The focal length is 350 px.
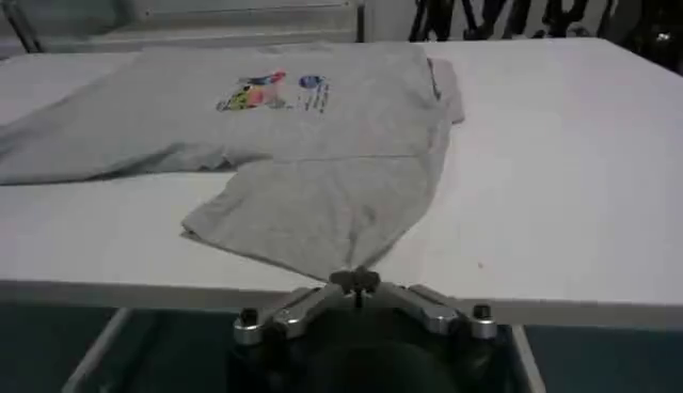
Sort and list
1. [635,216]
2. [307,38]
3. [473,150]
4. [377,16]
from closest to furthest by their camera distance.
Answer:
[635,216] → [473,150] → [307,38] → [377,16]

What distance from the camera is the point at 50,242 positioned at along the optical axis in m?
0.28

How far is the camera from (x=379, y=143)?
0.37m

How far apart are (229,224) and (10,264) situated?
163 millimetres

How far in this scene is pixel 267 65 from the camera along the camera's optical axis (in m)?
0.60

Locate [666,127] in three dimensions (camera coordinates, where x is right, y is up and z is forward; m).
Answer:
(0.347, 0.082, 0.379)

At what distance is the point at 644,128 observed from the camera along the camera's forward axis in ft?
1.24

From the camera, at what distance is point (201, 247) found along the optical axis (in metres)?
0.26

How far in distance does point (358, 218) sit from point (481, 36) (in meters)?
1.08

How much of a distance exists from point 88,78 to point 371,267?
66.6cm

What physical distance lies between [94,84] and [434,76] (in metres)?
0.55

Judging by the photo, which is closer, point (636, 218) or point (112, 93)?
point (636, 218)

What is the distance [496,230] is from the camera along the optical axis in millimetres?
267

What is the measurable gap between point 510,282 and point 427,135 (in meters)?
0.19

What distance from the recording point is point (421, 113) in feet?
1.35

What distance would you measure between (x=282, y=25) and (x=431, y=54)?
731 mm

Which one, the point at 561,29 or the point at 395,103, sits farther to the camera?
the point at 561,29

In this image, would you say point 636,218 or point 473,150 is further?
point 473,150

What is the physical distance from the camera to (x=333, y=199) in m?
0.29

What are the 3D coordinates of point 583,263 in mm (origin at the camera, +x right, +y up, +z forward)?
(161, -41, 237)

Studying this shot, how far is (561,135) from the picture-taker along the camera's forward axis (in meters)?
0.38

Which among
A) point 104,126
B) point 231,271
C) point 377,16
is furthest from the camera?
point 377,16

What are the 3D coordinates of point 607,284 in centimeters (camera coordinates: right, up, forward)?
(16.7, -5.2, 22.2)
